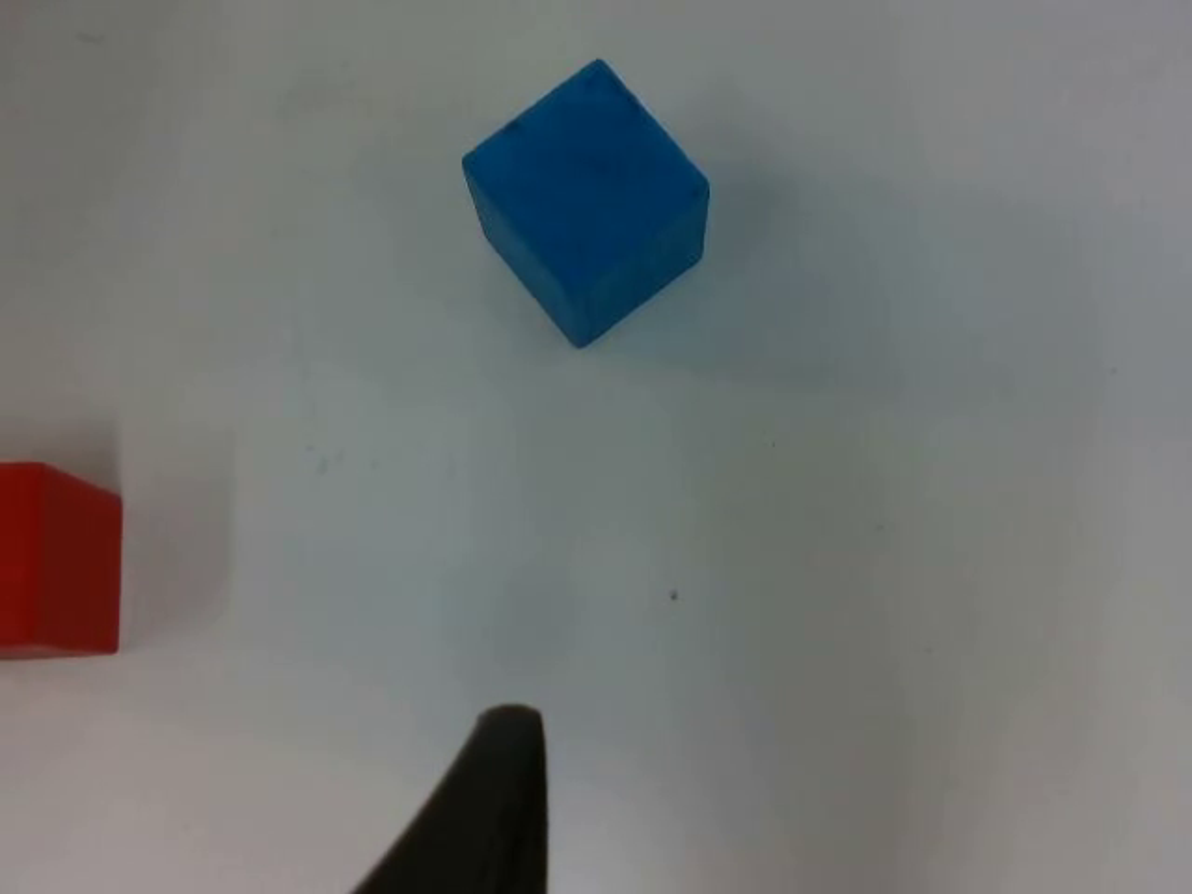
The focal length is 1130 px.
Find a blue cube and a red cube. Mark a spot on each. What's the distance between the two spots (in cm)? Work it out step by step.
Blue cube: at (587, 203), depth: about 30.6 cm
Red cube: at (54, 559), depth: about 30.0 cm
Gap in the image plane: about 16.9 cm
Depth gap = 30.6 - 30.0 = 0.6 cm
Distance = sqrt(gap in the image plane^2 + depth gap^2) = sqrt(16.9^2 + 0.6^2) = 16.9 cm
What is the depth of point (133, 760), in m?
0.327
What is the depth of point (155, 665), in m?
0.334
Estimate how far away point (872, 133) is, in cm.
36.5
